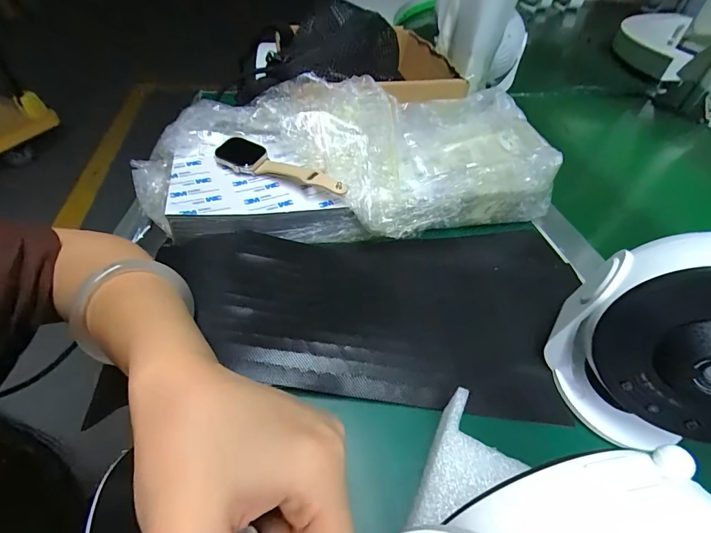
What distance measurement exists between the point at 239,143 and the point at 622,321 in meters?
0.321

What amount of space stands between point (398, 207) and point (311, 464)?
0.222m

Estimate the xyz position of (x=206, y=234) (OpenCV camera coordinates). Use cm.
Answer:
(-12.3, -2.6, 29.8)

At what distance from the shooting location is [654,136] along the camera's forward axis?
668mm

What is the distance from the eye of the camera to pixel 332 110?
0.340 metres

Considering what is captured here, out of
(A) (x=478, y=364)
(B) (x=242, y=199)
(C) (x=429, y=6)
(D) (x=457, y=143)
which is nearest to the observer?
(A) (x=478, y=364)

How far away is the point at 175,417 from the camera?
0.124 m

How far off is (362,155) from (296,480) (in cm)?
25.4

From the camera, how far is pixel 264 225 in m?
0.303

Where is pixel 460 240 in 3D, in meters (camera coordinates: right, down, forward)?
(0.100, -0.025, 0.346)

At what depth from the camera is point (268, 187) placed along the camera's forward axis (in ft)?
1.046

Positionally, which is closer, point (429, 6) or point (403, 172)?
point (403, 172)

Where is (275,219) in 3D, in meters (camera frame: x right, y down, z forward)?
(-0.067, -0.039, 0.303)

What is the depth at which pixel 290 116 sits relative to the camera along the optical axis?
331mm

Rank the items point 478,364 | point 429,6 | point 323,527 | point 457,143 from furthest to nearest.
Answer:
point 429,6 → point 457,143 → point 478,364 → point 323,527

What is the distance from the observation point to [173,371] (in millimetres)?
141

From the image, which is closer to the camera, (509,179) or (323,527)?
(323,527)

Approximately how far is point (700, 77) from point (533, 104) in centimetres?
25.3

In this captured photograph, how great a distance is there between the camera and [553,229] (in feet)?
1.259

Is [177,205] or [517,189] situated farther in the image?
[517,189]

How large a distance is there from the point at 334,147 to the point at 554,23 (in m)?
1.452

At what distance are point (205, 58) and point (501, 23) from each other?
0.416 metres

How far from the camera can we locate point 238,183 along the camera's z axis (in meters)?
0.320
